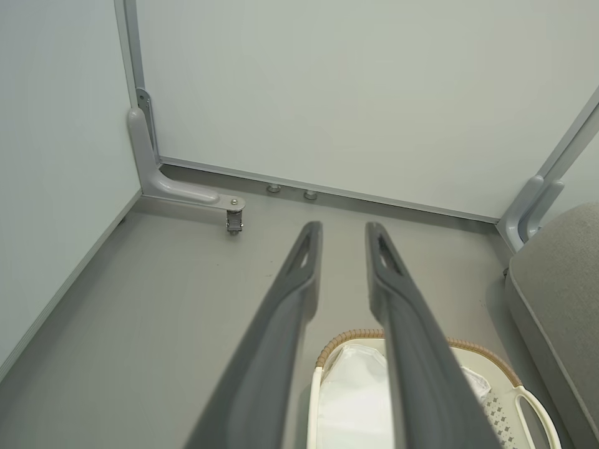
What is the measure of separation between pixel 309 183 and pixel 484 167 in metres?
0.45

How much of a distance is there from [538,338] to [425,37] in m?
0.61

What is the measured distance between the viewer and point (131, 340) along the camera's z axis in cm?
52.5

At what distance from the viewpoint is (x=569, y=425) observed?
43.9 centimetres

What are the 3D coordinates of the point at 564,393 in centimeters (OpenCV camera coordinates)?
(43.9, 28.4, 44.9)

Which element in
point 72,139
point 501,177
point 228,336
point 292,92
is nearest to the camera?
point 72,139

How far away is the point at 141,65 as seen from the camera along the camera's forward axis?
2.048ft

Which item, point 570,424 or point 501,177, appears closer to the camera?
point 570,424

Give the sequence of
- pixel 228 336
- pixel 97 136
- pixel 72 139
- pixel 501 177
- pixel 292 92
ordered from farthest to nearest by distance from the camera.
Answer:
pixel 501 177 > pixel 292 92 > pixel 228 336 > pixel 97 136 > pixel 72 139

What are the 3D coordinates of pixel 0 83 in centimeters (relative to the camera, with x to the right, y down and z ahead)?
(-30.0, -14.1, 31.5)

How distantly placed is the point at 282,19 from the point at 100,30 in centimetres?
29.6

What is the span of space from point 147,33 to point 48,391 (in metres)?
0.62

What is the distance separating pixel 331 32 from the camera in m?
0.56

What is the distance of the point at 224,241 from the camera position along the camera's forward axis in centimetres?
70.9

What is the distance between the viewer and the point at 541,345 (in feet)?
1.66

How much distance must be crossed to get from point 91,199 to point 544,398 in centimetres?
87.4

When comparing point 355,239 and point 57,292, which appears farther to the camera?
point 355,239

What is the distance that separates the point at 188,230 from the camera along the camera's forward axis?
719 millimetres

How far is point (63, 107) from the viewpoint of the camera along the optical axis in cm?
40.8

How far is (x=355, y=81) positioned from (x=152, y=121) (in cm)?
45.7

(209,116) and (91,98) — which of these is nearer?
(91,98)

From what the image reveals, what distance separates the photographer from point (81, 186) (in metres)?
0.48

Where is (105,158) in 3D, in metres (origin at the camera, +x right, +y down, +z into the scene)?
(-0.317, -0.108, 0.522)
